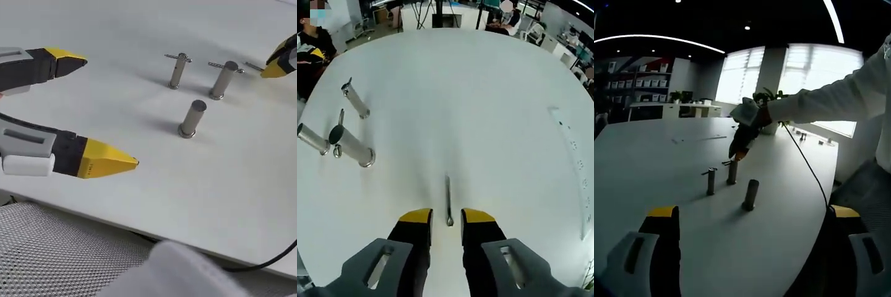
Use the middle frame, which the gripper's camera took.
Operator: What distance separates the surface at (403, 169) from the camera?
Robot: 14.2 centimeters.
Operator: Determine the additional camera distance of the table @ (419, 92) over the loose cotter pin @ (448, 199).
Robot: Just about 5.6 centimeters.
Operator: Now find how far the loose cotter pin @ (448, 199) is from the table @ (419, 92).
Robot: I get 15.7 centimeters.
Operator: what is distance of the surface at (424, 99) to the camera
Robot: 18.3 centimeters from the camera.
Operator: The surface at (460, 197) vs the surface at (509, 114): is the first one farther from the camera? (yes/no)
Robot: no
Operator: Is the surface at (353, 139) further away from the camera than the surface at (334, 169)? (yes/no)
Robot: no
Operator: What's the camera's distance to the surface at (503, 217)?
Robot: 12.6 centimeters, roughly.
